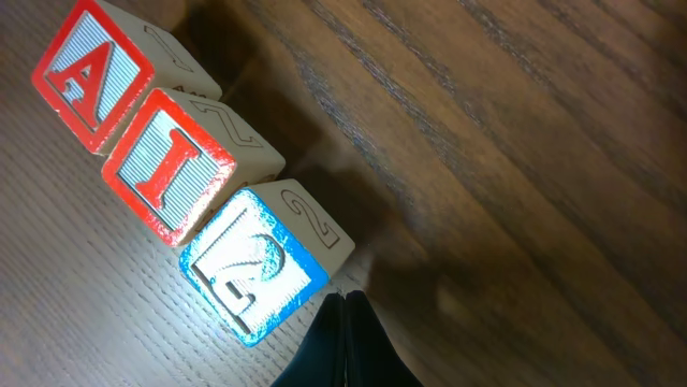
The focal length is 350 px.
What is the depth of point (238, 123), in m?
0.101
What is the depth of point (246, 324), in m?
0.084
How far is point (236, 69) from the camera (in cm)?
11.1
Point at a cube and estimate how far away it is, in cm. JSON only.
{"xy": [113, 57], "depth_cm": 8.6}
